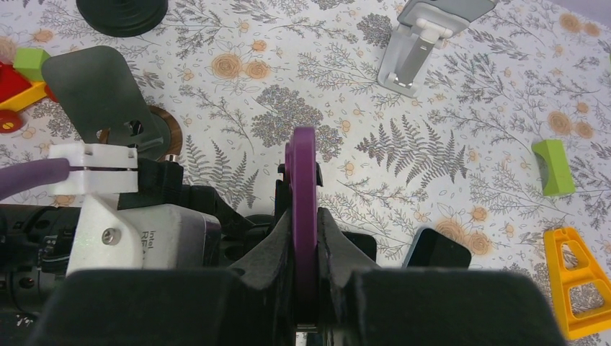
Input: How distant is the point at (156, 140) from the point at (333, 91) in mm? Tell me briefly.
Output: 235 millimetres
Input: distance from camera to the point at (150, 308) in mm? Tell me briefly.
Output: Around 31 millimetres.
Input: depth from camera for the point at (384, 87)
I need it in mm. Tell me briefly.
Output: About 442 millimetres.
Input: What's the camera depth reading for the point at (156, 140) in mm? Tell me briefly.
Output: Around 319 millimetres.
Input: Find the depth of the point at (333, 91). I need it in mm. Tell me briefly.
Output: Roughly 430 millimetres from the viewpoint.
Input: Is it the case that the point at (285, 307) lies farther from the camera than the point at (117, 74)?
Output: Nope.
Input: Range to the point at (293, 63) in mm? Tell me briefly.
Output: Somewhere near 434 millimetres.
Input: Can you measure the point at (384, 87) to the point at (285, 307) in mm? Tell me briefly.
Output: 409 millimetres
